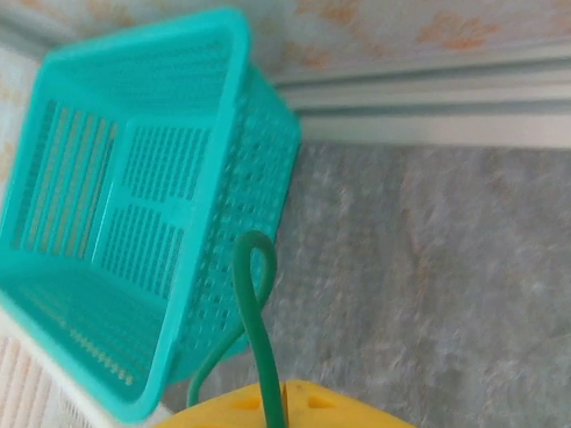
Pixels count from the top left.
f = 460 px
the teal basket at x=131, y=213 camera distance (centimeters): 51
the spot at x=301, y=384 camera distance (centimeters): 9
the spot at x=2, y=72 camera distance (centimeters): 50
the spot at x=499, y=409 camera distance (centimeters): 23
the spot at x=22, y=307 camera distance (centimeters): 41
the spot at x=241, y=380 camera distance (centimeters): 35
